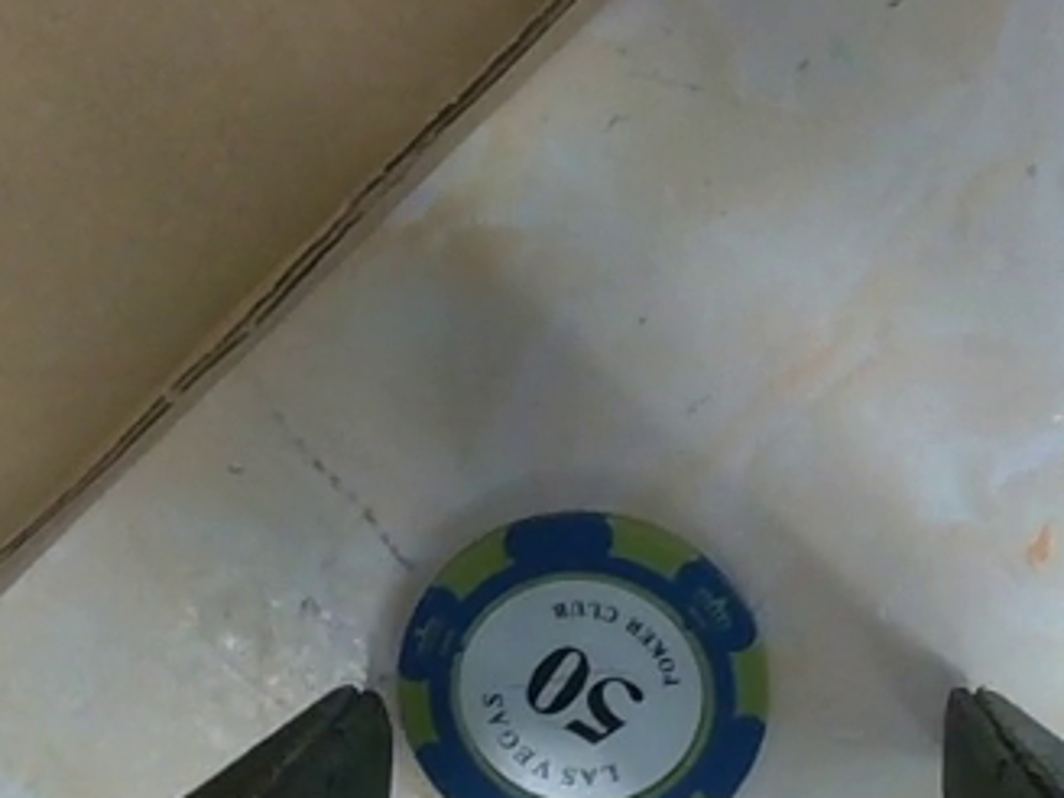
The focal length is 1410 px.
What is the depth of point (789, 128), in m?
0.134
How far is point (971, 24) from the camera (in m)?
0.130
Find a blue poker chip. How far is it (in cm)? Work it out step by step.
Location: (585, 692)
Endpoints: (400, 686), (767, 686)
Apparent size = 767 - 400 = 367 px
Real size ≈ 4.0 cm
Depth = focal length * real size / apparent size = 1410 * 4.0 / 367 = 15.4 cm
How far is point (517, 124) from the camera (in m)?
0.135
